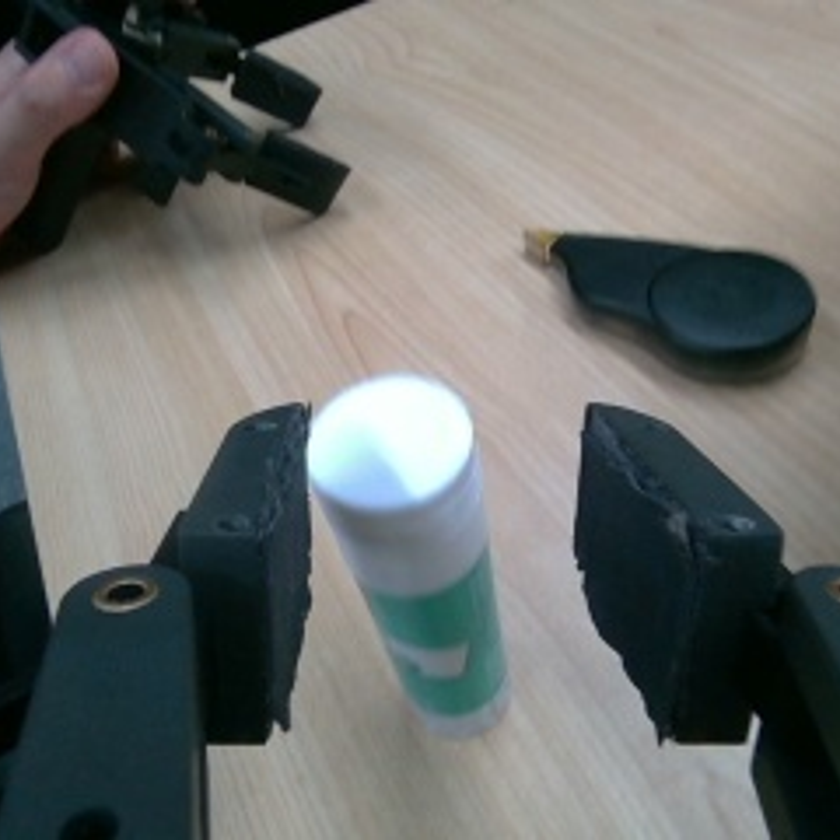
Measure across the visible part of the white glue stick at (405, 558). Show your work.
True size ≈ 2.2 cm
Opposite edges: (353, 567), (487, 544)
Size in the image = √((487 − 353)² + (567 − 544)²) = 136 px
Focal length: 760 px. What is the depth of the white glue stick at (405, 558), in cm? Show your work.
Distance from the camera = focal length × true size ÷ size in the image = 760 × 2.2 ÷ 136 = 12.3 cm
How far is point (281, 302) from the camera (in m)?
0.295
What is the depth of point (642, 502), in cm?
8.1
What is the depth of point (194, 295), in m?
0.309
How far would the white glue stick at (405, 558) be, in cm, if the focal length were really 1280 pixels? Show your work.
Distance from the camera = focal length × true size ÷ size in the image = 1280 × 2.2 ÷ 136 = 20.7 cm
